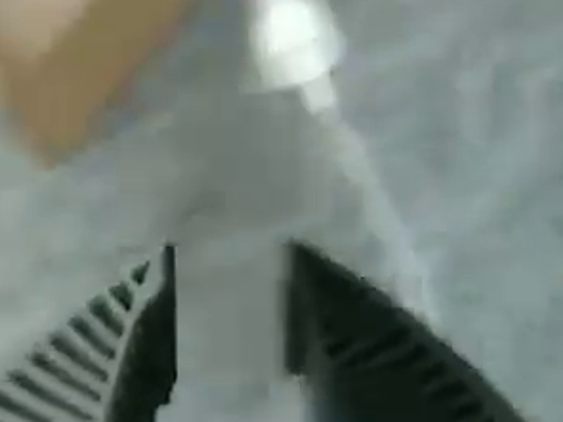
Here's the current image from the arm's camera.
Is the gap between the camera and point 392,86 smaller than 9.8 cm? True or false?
False

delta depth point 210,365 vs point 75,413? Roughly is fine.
Around 14 cm

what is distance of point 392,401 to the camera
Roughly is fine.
Around 10 cm

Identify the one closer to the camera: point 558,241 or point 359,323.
Point 359,323

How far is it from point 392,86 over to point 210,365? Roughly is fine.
Around 9 cm

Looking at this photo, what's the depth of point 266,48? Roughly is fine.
Around 25 cm

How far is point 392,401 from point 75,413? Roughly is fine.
Around 3 cm

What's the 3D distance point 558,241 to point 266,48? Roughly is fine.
Around 10 cm

